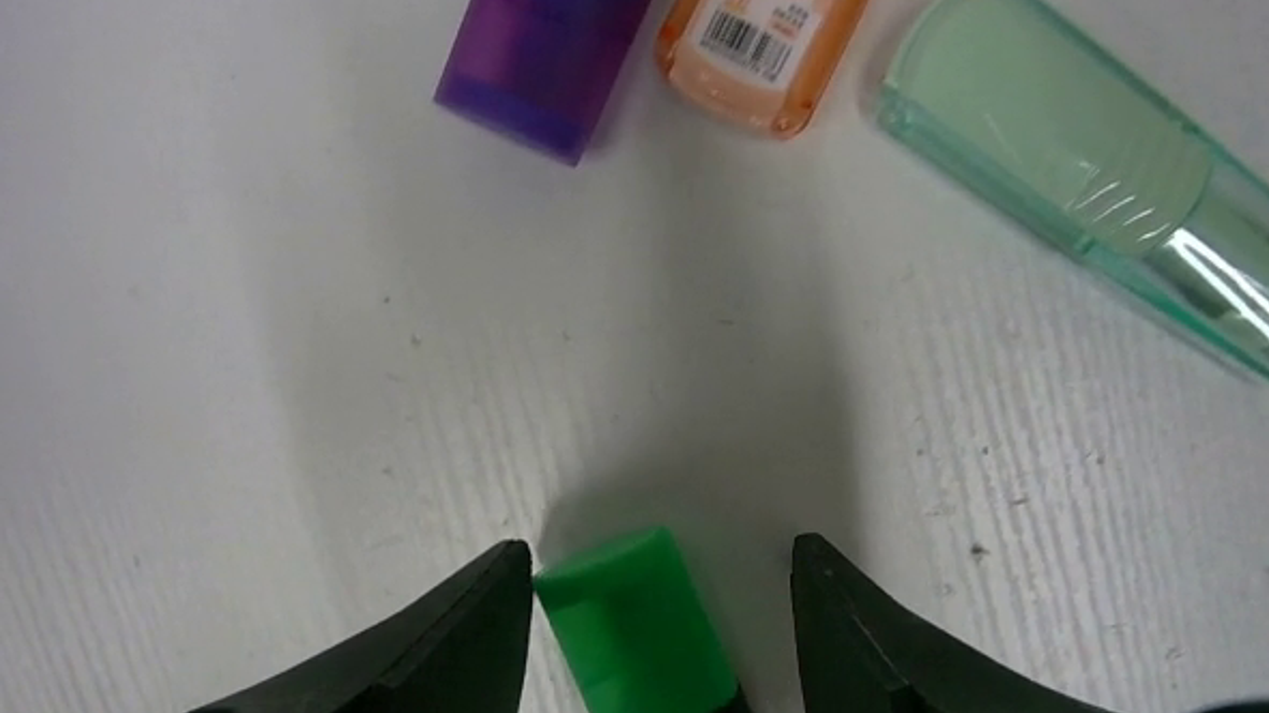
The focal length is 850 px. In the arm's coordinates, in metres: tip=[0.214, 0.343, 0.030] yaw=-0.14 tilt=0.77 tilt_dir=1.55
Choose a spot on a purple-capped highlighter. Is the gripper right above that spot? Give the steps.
Purple-capped highlighter: pixel (548, 22)
Going straight down, the gripper lands at: (661, 556)
Offset right in the picture ≈ -0.013 m
Offset up in the picture ≈ 0.086 m
Picture right, in the arm's axes = (cos(yaw), sin(yaw)) = (cos(-0.14), sin(-0.14)) = (0.990, -0.140)
Picture up, in the arm's axes = (-sin(yaw), cos(yaw)) = (0.140, 0.990)
Move = offset right × picture right + offset up × picture up = -0.013 × (0.990, -0.140) + 0.086 × (0.140, 0.990) = (-0.001, 0.087) m
New position = tip + move = (0.214, 0.343) + (-0.001, 0.087) = (0.213, 0.430) m
Distance to move = √((-0.001)² + 0.087²) = 0.087 m
Lined up (within 0.02 m)? 0.087 ≥ 0.02, so no
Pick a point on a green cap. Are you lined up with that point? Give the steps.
Green cap: pixel (640, 623)
Going straight down, the gripper lands at: (661, 556)
Offset right in the picture ≈ -0.002 m
Offset up in the picture ≈ -0.009 m
Picture right, in the arm's axes = (cos(yaw), sin(yaw)) = (cos(-0.14), sin(-0.14)) = (0.990, -0.140)
Picture up, in the arm's axes = (-sin(yaw), cos(yaw)) = (0.140, 0.990)
Move = offset right × picture right + offset up × picture up = -0.002 × (0.990, -0.140) + (-0.009) × (0.140, 0.990) = (-0.003, -0.009) m
New position = tip + move = (0.214, 0.343) + (-0.003, -0.009) = (0.211, 0.334) m
Distance to move = √((-0.003)² + (-0.009)²) = 0.009 m
Lined up (within 0.02 m)? 0.009 < 0.02, so yes
